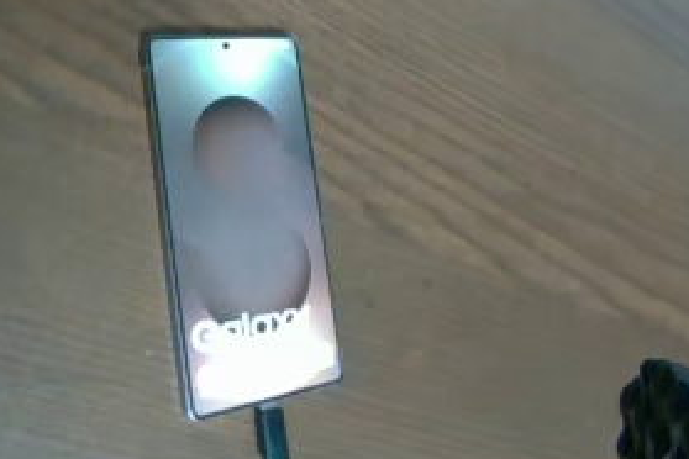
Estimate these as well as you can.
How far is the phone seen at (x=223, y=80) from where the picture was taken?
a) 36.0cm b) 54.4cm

a

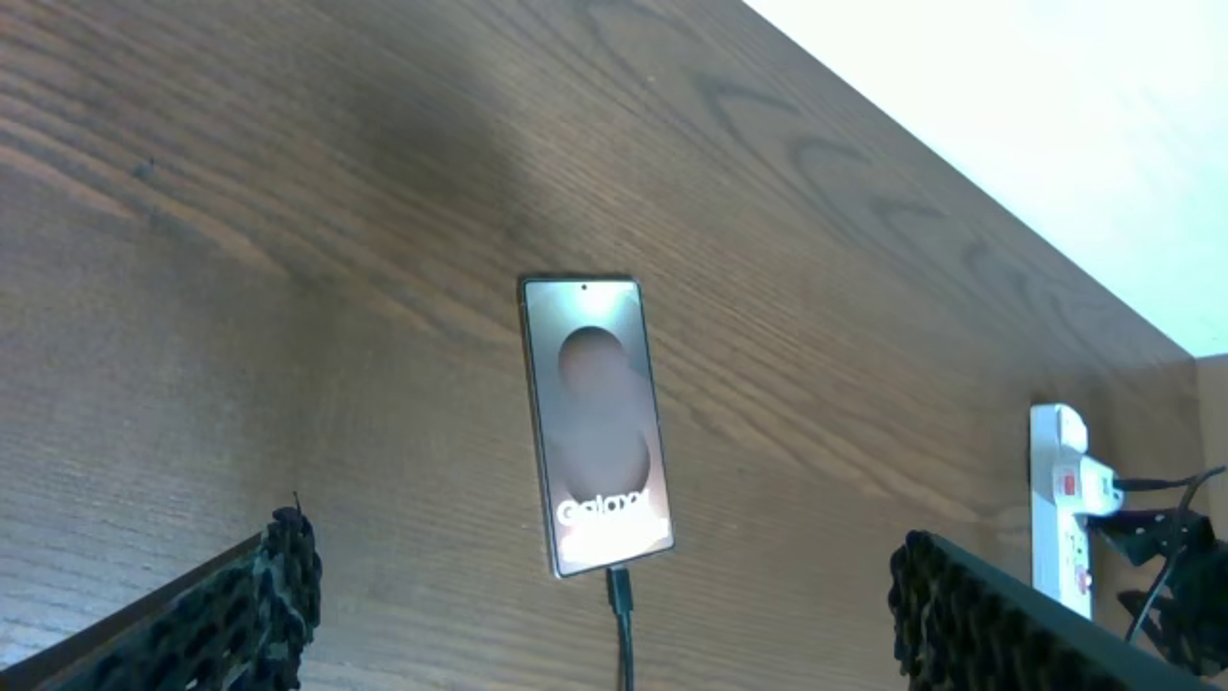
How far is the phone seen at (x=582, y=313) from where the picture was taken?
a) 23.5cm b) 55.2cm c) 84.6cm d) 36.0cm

d

